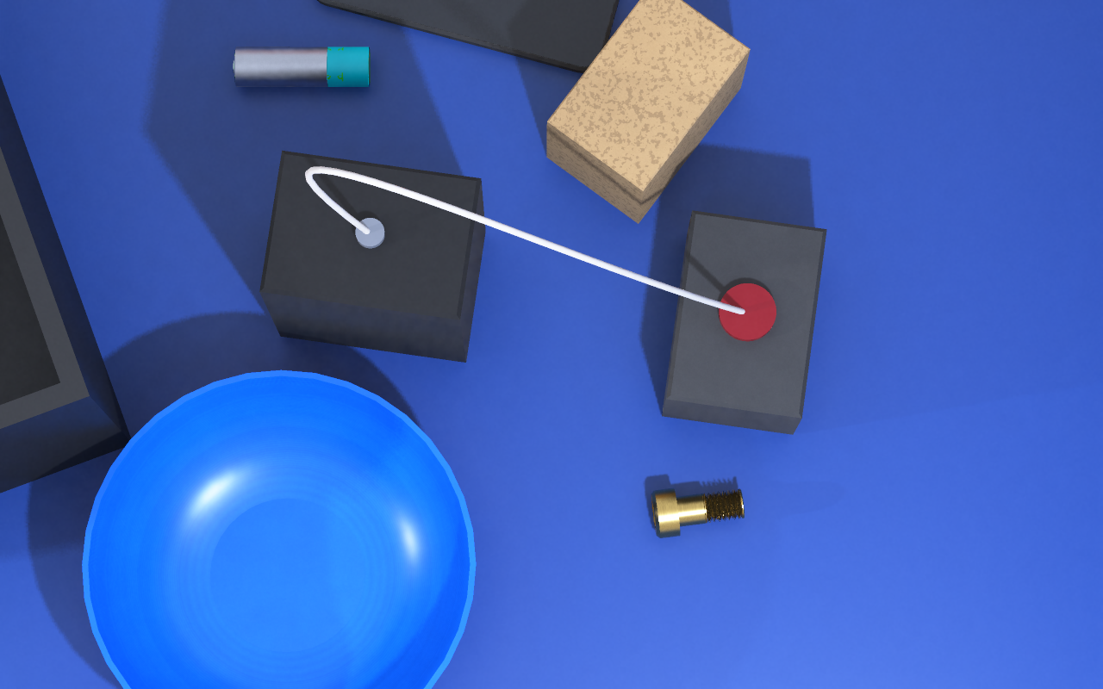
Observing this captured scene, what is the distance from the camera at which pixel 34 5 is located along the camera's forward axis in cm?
177.6

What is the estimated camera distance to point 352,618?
1.721 meters

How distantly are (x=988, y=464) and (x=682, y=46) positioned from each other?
27.0 cm

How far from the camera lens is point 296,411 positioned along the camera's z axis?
171.4cm

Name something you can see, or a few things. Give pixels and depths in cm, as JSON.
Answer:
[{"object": "bolt", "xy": [692, 510], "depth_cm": 171.4}, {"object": "box", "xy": [645, 103], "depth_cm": 168.2}]

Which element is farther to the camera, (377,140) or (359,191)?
(377,140)

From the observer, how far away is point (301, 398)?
1.708 meters

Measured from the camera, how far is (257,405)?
5.612 ft

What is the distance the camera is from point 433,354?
173.2 cm

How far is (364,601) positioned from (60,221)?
0.256 meters

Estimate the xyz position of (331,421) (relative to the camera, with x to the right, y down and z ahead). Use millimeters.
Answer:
(-112, 39, 1716)

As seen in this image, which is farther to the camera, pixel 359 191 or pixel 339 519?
pixel 339 519

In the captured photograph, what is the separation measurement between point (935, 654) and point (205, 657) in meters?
0.372

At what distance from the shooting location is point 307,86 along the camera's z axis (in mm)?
1759

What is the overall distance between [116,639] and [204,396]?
0.423 feet

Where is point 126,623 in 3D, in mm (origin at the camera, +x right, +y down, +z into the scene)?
(-214, 141, 1695)

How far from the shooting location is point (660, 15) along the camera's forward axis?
1.689m
